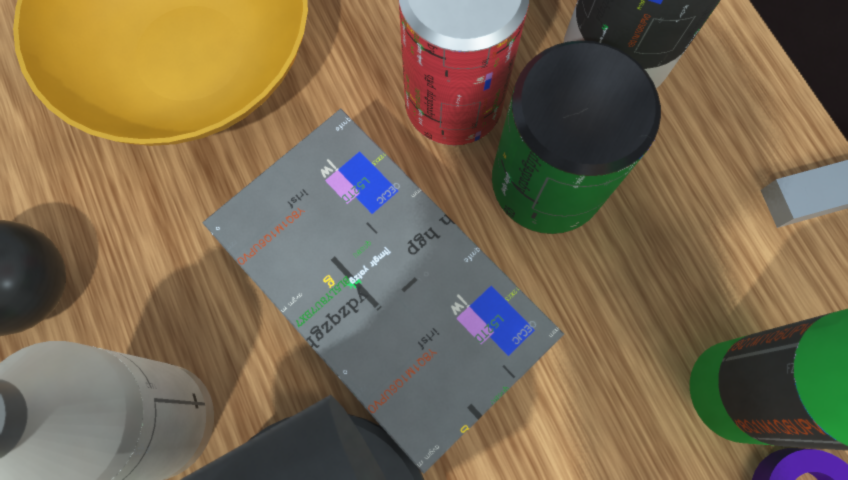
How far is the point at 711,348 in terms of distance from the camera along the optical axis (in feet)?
1.280

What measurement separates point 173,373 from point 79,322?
0.094m

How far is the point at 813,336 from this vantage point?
0.275m

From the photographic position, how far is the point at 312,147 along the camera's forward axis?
368 mm

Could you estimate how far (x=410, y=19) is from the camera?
12.69 inches

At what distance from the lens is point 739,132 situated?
43.6cm

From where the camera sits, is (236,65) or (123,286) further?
(236,65)

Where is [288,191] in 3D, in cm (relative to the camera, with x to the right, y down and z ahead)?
(-7.5, -2.7, 36.1)

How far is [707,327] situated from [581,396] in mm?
90

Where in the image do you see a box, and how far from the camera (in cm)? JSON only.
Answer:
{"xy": [383, 287], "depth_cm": 34.6}

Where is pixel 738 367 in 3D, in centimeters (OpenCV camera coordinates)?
(16.0, 6.5, 33.3)

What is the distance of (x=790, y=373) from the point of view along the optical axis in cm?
28.3

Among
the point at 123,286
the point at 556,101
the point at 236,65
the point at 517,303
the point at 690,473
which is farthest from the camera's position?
the point at 236,65

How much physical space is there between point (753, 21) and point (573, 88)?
0.731 ft

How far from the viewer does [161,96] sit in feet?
1.440

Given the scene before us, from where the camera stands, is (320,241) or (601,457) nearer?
(320,241)

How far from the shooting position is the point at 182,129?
0.418m

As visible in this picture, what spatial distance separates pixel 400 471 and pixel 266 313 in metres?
0.129
